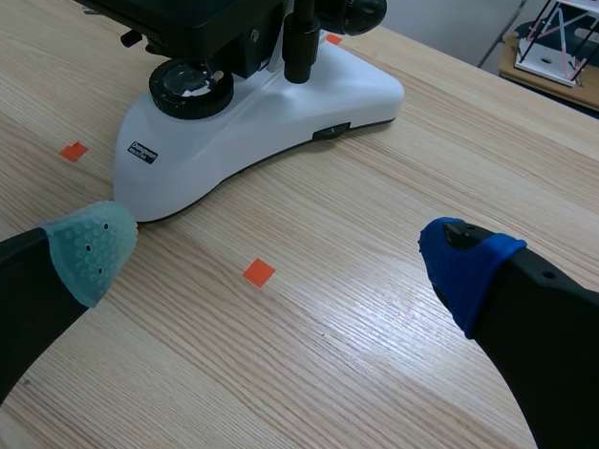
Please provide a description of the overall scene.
A microscope with a white base and black upper parts stands on a light wooden table marked with small orange-red squares. Two black gripper fingers extend into view from the sides, the left with a teal covering on its tip and the right with a blue one. Part of a structure with thin rods is visible in the upper right background.

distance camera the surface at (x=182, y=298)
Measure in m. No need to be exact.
0.29m.

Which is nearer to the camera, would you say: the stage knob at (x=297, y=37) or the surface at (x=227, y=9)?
The surface at (x=227, y=9).

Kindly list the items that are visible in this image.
Visible are a white and black microscope, small orange-red square markers, two black gripper fingers with coloured tips, a wooden table, and a structure with thin rods in the background.

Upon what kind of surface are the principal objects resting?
They are resting on a light-coloured table with a wood-grain surface.

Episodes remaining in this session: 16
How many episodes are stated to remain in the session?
16 episodes

